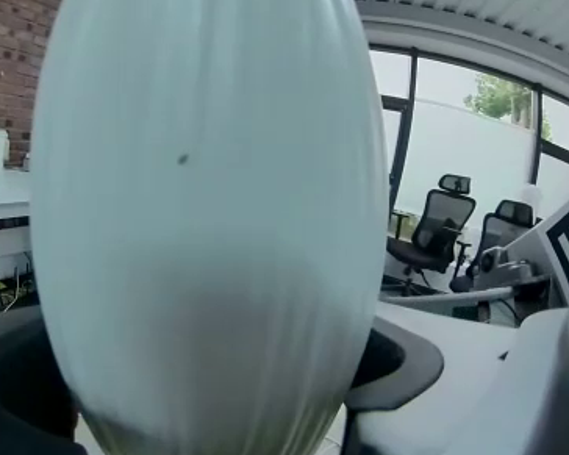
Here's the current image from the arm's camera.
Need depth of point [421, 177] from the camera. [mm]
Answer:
Roughly 2741 mm.
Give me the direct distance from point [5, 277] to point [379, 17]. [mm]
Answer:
Roughly 3928 mm.
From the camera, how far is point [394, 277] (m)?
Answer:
Roughly 2.487 m.
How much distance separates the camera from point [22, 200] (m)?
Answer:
Roughly 0.452 m.
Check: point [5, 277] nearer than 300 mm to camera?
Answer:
No.
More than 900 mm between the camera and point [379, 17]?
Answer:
Yes.
